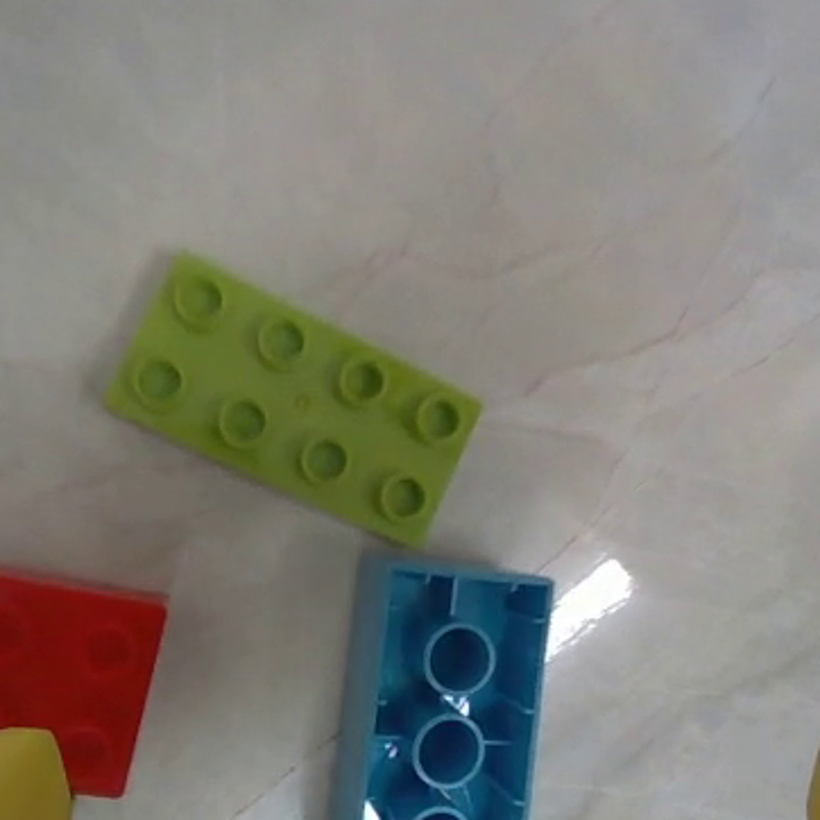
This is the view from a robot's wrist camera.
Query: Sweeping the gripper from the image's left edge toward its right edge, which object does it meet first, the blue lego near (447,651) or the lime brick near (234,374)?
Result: the lime brick
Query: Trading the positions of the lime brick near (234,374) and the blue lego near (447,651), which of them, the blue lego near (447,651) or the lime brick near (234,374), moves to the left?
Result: the blue lego
